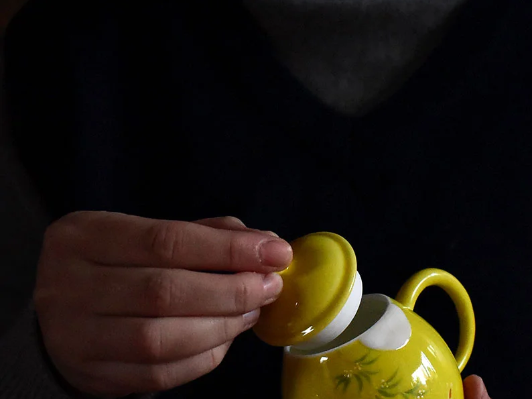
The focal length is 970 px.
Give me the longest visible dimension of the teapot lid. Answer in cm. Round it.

About 4 cm.

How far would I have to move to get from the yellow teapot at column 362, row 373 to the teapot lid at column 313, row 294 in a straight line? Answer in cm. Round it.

About 3 cm.

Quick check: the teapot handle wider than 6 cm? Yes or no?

No.

